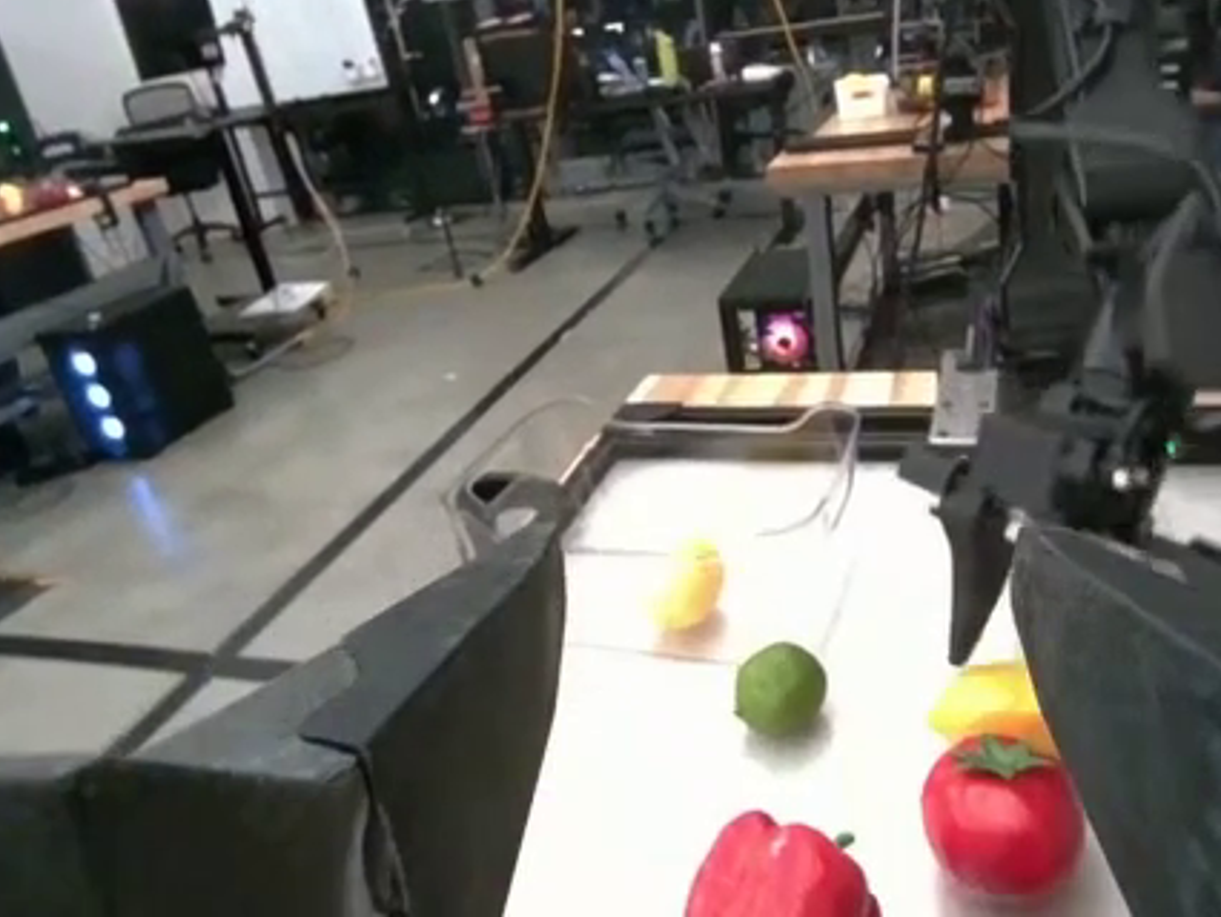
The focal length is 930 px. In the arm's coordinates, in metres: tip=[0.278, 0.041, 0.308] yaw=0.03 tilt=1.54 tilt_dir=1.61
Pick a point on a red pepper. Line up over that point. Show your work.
Red pepper: pixel (781, 872)
Spot straight below the gripper: below the image
Offset right in the image: about -0.010 m
Offset up in the image: about 0.179 m
Image right, in the arm's axes = (cos(yaw), sin(yaw)) = (cos(0.03), sin(0.03)) = (1.000, 0.030)
Image up, in the arm's axes = (-sin(yaw), cos(yaw)) = (-0.030, 1.000)
Move = offset right * image right + offset up * image up = -0.010 * (1.000, 0.030) + 0.179 * (-0.030, 1.000) = (-0.015, 0.179) m
Target = tip + move = (0.278, 0.041) + (-0.015, 0.179) = (0.263, 0.220) m
Distance to move = sqrt((-0.015)^2 + 0.179^2) = 0.180 m
Lined up before moving (within 0.02 m)? 0.180 >= 0.02, so no
